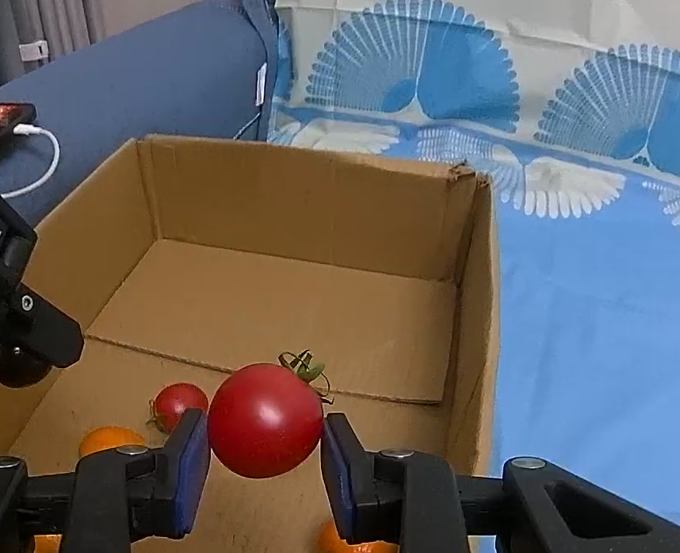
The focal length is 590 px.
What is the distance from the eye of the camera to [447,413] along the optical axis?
37.2cm

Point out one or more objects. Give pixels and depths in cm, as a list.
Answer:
- cherry tomato (266, 418): 13.4 cm

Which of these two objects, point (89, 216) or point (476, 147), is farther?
point (476, 147)

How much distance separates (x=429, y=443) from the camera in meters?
0.355

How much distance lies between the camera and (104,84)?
1.702ft

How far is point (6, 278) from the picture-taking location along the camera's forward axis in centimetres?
14.0

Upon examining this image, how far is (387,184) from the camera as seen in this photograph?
17.19 inches

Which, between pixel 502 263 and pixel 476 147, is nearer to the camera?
pixel 502 263

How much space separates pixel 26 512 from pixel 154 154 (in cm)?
42.1

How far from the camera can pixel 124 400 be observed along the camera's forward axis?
373mm

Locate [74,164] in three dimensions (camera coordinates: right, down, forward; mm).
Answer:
(-208, -90, 431)

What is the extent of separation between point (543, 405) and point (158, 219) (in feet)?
1.157

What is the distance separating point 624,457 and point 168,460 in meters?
0.368

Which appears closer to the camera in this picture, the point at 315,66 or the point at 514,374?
the point at 514,374

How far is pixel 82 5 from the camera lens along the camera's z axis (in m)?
0.991

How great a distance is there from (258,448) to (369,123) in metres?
0.674

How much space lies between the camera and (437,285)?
47.3 centimetres

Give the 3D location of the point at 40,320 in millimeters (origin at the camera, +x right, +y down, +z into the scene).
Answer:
(-104, 15, 187)
